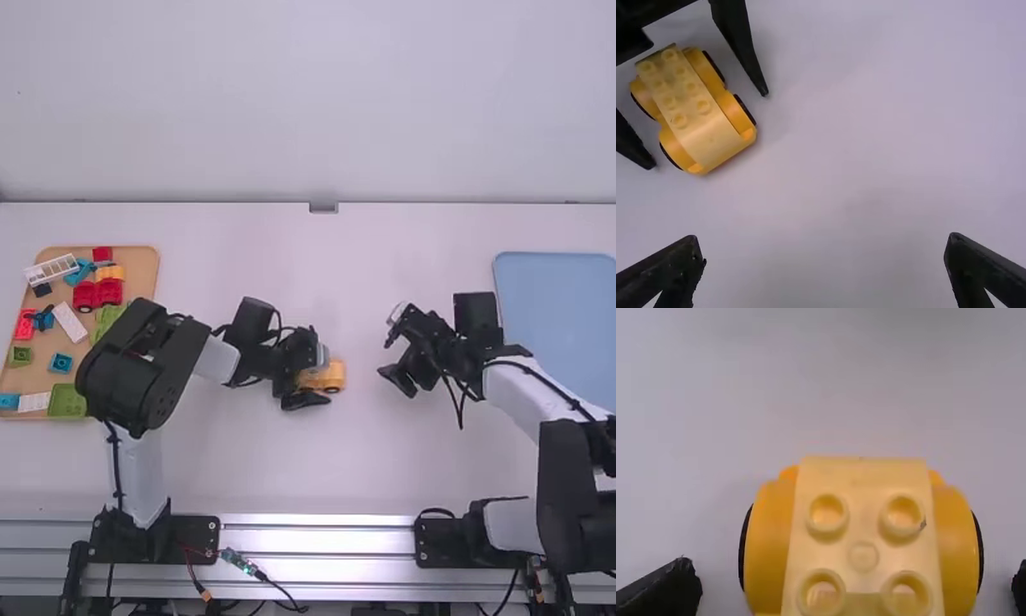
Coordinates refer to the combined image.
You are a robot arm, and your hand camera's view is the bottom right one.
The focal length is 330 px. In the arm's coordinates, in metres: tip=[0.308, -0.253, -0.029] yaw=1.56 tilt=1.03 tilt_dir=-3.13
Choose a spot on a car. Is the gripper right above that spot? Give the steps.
Car: at (863, 548)
Spot straight below the gripper: (854, 578)
Offset right in the picture ≈ 0.003 m
Offset up in the picture ≈ -0.002 m
Picture right, in the arm's axes = (cos(yaw), sin(yaw)) = (cos(1.56), sin(1.56)) = (0.011, 1.000)
Picture up, in the arm's axes = (-sin(yaw), cos(yaw)) = (-1.000, 0.011)
Move = offset right * picture right + offset up * picture up = 0.003 * (0.011, 1.000) + (-0.002) * (-1.000, 0.011) = (0.002, 0.003) m
Goal = tip + move = (0.308, -0.253) + (0.002, 0.003) = (0.310, -0.250) m
Distance to move = sqrt(0.002^2 + 0.003^2) = 0.004 m
Lined up (within 0.02 m)? 0.004 < 0.02, so yes
